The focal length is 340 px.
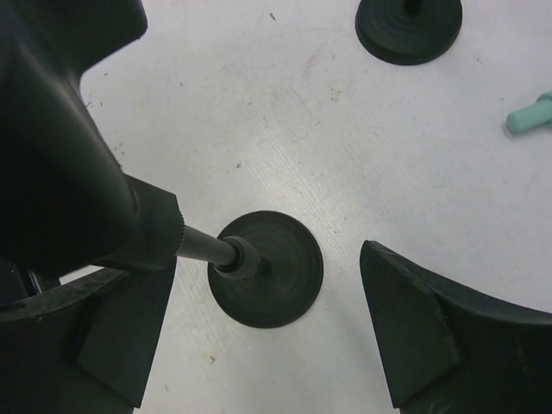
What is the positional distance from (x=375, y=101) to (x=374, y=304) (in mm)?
276

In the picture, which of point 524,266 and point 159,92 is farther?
point 159,92

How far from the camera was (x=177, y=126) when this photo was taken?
37.4 centimetres

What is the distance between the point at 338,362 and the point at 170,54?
37.7 centimetres

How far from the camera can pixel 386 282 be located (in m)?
0.12

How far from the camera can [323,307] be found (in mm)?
312

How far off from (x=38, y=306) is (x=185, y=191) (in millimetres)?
287

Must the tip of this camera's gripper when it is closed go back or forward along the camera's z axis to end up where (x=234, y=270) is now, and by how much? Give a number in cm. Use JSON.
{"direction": "forward", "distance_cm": 3.4}

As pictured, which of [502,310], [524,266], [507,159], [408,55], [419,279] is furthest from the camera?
[408,55]

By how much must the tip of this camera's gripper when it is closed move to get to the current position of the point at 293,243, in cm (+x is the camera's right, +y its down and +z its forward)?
(2.1, 1.7, 16.9)

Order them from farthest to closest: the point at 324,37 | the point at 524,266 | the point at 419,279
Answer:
the point at 324,37 > the point at 524,266 > the point at 419,279

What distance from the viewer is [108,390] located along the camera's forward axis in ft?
0.29

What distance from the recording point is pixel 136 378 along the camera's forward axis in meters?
0.11

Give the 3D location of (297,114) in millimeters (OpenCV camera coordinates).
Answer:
(24, -97, 361)

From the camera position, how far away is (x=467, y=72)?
13.72 inches

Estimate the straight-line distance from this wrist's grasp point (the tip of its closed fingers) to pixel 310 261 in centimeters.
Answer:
17.1

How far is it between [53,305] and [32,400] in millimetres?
18

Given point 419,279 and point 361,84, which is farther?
point 361,84

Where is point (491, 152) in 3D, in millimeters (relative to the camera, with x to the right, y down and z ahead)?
(211, -52, 327)

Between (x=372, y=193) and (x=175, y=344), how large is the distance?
0.24 metres

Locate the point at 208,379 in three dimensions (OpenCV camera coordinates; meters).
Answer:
(-0.061, 0.160, 0.310)

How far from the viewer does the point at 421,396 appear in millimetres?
90

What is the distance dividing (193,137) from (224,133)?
0.04m

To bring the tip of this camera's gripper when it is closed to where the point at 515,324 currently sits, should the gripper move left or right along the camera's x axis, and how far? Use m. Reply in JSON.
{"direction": "right", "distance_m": 0.043}

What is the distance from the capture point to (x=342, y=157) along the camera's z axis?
1.128ft

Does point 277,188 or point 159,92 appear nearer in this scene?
point 277,188

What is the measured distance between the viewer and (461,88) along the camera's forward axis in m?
0.35
